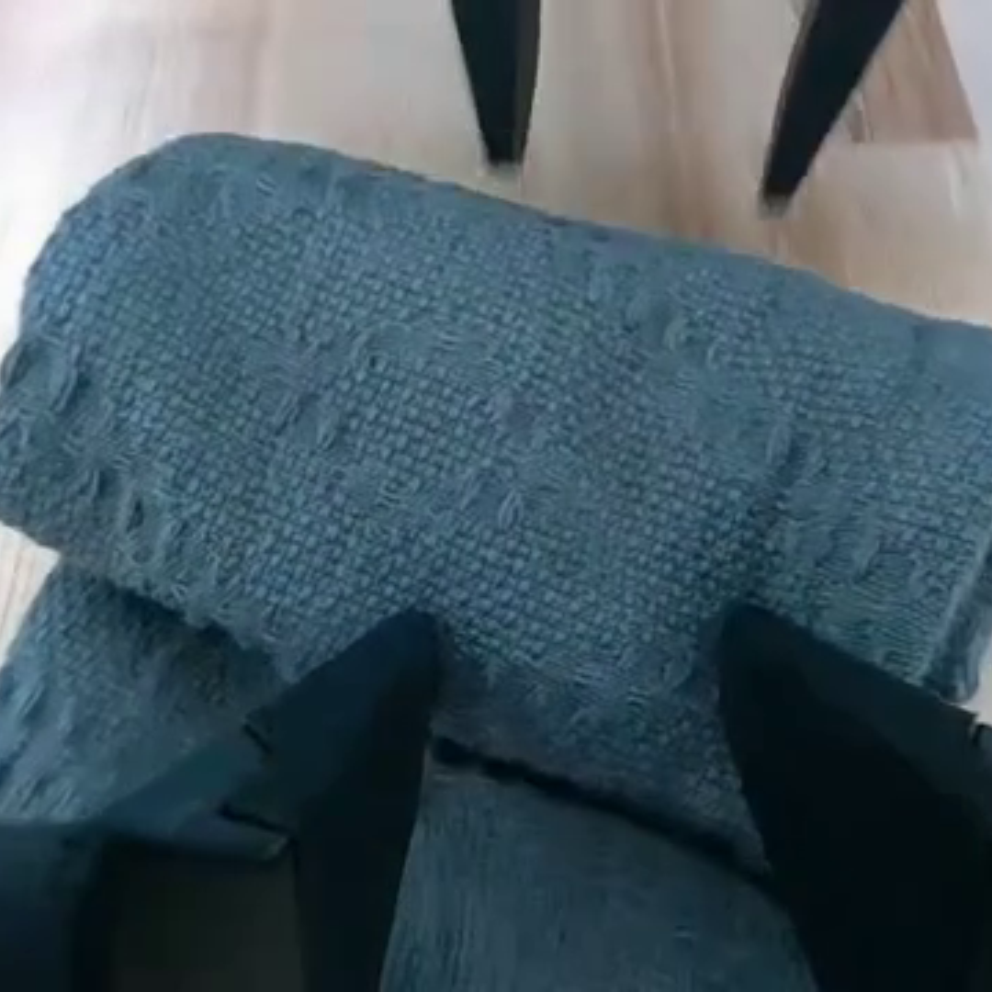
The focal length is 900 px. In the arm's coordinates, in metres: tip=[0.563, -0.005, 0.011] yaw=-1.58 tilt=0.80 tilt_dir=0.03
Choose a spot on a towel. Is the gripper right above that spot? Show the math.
Towel: at (527, 469)
Spot straight below the gripper: (588, 660)
Gap right in the image ≈ -0.007 m
Gap up in the image ≈ 0.022 m
Image right, in the arm's axes = (cos(yaw), sin(yaw)) = (cos(-1.58), sin(-1.58)) = (-0.009, -1.000)
Image up, in the arm's axes = (-sin(yaw), cos(yaw)) = (1.000, -0.009)
Move = gap right × image right + gap up × image up = -0.007 × (-0.009, -1.000) + 0.022 × (1.000, -0.009) = (0.022, 0.007) m
Target = tip + move = (0.563, -0.005) + (0.022, 0.007) = (0.585, 0.002) m
Distance to move = √(0.022² + 0.007²) = 0.023 m
Lined up (within 0.02 m)? 0.023 ≥ 0.02, so no
